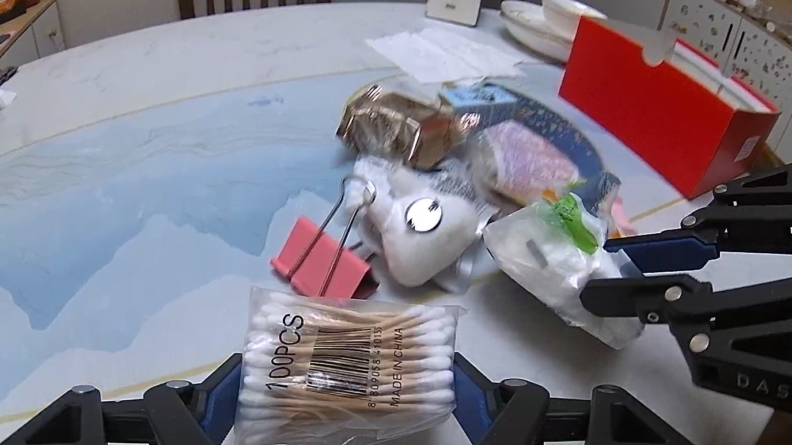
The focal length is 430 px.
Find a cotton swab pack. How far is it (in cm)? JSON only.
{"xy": [348, 371], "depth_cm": 13.4}
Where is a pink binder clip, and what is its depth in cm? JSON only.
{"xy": [322, 267], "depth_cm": 22.2}
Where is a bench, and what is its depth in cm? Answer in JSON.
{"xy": [121, 198], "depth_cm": 28.0}
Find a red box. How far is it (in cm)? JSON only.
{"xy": [662, 117], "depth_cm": 32.9}
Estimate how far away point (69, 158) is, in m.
0.32
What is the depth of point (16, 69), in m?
0.48
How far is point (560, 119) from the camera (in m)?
0.41
